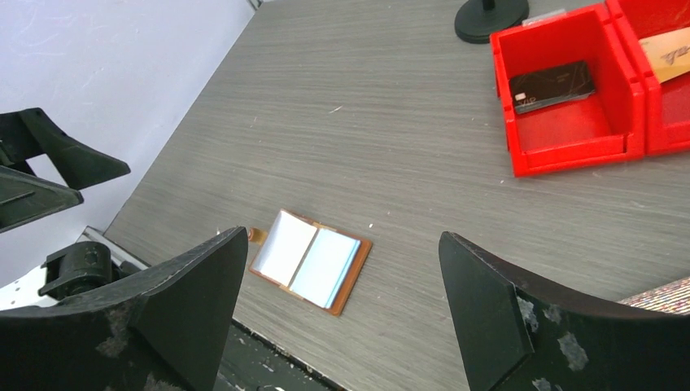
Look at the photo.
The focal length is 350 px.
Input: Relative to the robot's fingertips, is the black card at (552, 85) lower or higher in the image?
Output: Higher.
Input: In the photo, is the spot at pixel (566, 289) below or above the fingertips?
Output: Below.
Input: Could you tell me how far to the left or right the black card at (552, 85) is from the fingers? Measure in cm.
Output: Right by 26.1cm.
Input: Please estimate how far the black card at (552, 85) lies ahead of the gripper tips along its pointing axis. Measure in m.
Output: 0.307m.
